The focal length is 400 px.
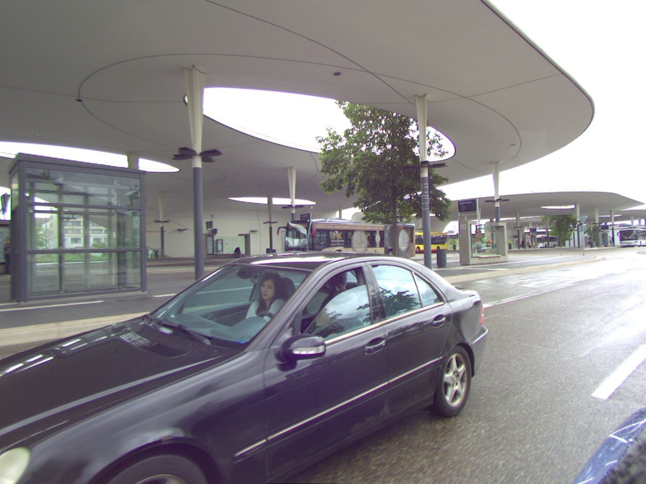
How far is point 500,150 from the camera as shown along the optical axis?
2738cm

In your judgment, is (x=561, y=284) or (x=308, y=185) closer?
(x=561, y=284)

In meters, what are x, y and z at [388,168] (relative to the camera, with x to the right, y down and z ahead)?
(3.33, -3.63, 20.78)

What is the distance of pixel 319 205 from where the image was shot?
189 ft

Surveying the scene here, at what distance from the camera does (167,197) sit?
1668 inches

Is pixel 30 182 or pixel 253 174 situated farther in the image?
pixel 253 174

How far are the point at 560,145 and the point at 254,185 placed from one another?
24249 millimetres

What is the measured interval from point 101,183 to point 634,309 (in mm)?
12563

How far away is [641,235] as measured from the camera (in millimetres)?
71601

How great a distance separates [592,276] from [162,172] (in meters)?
28.8

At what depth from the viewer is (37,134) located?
19.3 m

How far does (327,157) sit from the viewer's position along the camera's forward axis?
69.9 ft

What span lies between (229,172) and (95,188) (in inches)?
835

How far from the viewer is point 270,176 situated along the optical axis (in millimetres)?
32934

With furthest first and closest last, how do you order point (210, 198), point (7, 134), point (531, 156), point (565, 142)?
point (210, 198)
point (531, 156)
point (565, 142)
point (7, 134)

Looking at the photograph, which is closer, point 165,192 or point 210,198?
point 165,192

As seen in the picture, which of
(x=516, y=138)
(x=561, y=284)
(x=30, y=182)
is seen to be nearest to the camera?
(x=30, y=182)

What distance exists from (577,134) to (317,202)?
34656 mm

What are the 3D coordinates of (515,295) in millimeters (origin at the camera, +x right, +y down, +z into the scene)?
(5037, 1354, 10856)

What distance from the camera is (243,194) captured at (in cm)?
4196

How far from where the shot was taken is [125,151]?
23037 millimetres

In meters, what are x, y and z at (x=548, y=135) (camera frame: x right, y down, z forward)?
(13.34, -6.11, 24.60)

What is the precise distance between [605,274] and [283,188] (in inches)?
1096
